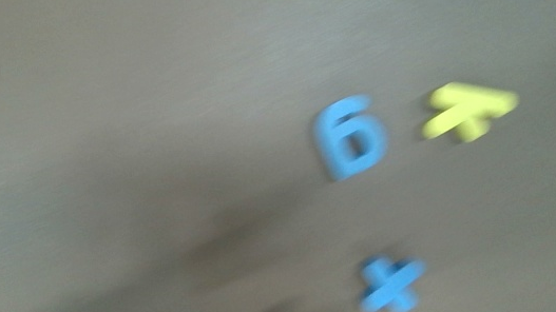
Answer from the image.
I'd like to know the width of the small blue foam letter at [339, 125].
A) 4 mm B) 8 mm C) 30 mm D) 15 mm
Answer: C
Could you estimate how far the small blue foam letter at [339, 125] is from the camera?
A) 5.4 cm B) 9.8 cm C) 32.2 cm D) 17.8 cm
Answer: D
